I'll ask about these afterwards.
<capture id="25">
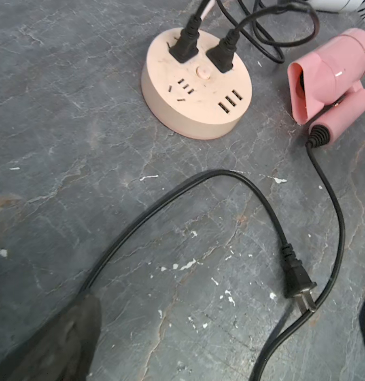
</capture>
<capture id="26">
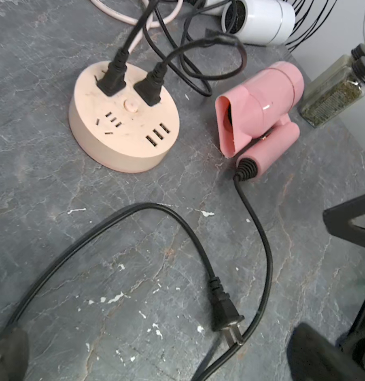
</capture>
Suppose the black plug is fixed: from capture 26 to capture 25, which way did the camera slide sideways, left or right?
Left.
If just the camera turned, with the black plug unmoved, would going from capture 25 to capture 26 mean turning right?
Yes.
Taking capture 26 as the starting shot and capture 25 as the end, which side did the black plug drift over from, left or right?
Left.
